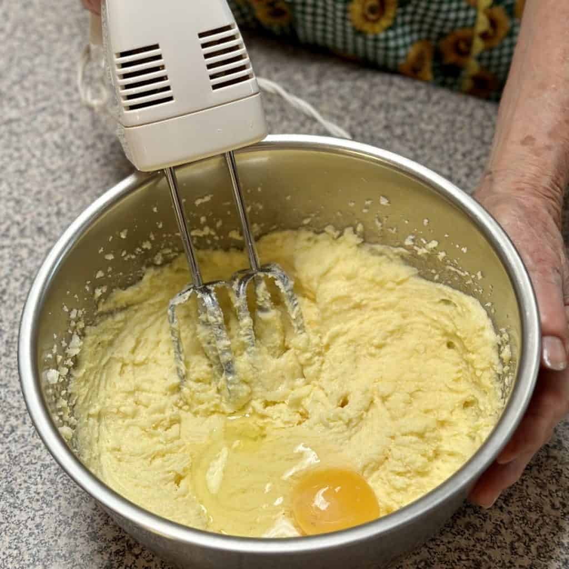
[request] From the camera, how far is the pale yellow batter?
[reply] 58.9cm
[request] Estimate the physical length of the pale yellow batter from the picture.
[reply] 23.0cm
